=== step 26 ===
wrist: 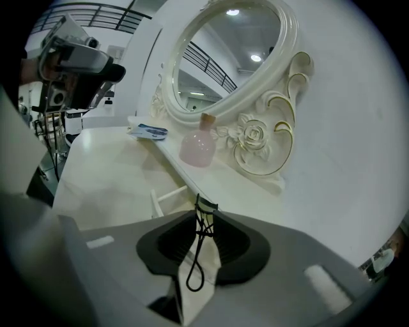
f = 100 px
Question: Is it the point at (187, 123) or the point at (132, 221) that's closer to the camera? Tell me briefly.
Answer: the point at (132, 221)

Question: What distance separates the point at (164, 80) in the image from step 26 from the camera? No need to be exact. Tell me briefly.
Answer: Estimated at 14 inches.

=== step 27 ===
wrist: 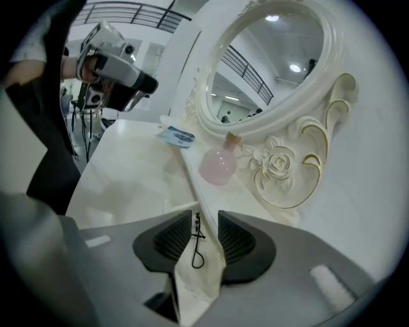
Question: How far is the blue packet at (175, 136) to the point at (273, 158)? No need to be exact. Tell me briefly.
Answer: Somewhere around 11 inches.

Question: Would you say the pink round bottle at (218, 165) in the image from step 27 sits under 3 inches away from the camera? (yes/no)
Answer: no

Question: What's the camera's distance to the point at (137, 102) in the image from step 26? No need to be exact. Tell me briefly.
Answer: I'd estimate 33 inches.

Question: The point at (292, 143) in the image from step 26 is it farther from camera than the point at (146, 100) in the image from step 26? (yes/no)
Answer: no

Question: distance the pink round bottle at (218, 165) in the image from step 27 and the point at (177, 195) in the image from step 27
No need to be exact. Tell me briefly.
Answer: Roughly 6 inches.

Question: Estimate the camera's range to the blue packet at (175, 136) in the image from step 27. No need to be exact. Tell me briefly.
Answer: The camera is 12 inches from the blue packet at (175, 136) in the image from step 27.

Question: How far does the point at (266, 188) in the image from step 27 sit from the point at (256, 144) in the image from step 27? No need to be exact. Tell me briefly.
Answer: Roughly 4 inches.

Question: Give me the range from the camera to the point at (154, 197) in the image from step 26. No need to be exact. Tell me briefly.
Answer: Approximately 5 inches.

